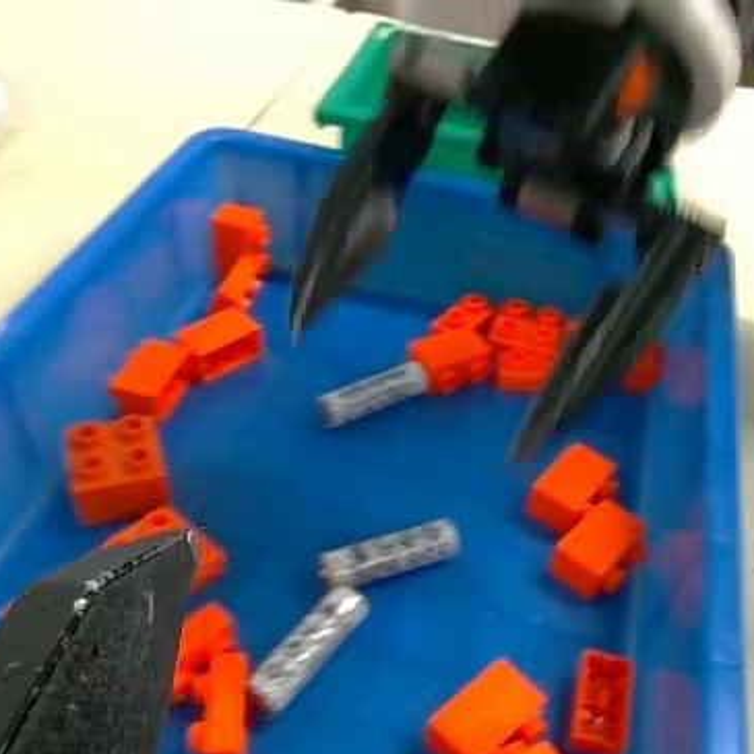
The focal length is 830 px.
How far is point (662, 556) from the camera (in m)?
0.259
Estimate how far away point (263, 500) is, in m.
0.295
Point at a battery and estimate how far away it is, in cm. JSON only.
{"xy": [306, 649], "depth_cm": 24.3}
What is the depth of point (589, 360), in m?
0.199
